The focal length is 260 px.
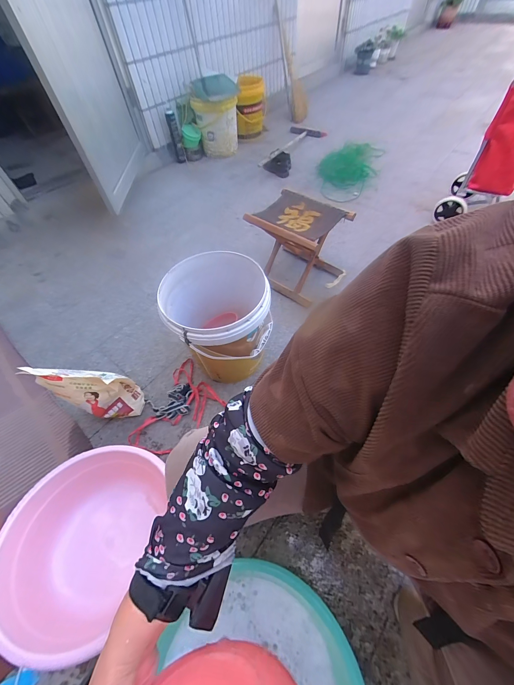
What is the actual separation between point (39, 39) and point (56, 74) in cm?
9.6

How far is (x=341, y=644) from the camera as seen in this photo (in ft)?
1.643

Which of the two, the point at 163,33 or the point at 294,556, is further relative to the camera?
the point at 163,33

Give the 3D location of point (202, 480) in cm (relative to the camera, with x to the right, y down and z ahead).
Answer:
(-5.9, 14.9, 28.6)

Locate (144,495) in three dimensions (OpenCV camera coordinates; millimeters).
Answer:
(-323, 442, 762)

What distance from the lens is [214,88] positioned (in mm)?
2069

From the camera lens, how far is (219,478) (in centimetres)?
28.5

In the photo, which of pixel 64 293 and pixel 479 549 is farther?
pixel 64 293

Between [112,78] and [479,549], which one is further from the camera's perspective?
[112,78]

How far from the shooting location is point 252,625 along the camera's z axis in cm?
58.4

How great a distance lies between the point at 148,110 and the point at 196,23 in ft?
2.318

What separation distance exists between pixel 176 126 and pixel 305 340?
250.5 centimetres

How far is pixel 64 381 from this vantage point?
673 mm

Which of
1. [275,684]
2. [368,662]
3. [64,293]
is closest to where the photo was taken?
[275,684]

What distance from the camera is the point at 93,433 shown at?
34.51 inches

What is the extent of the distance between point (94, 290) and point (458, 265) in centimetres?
143.4

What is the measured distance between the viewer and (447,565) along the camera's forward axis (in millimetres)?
210

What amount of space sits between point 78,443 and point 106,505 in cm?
25.8

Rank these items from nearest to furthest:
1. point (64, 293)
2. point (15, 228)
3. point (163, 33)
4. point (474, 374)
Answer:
point (474, 374) → point (64, 293) → point (15, 228) → point (163, 33)

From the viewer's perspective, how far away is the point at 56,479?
64.9cm

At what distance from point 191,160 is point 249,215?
1584 millimetres

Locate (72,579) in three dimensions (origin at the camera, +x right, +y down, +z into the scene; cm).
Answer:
(-41.6, 53.5, 59.6)

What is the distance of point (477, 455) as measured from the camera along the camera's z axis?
13.6 centimetres
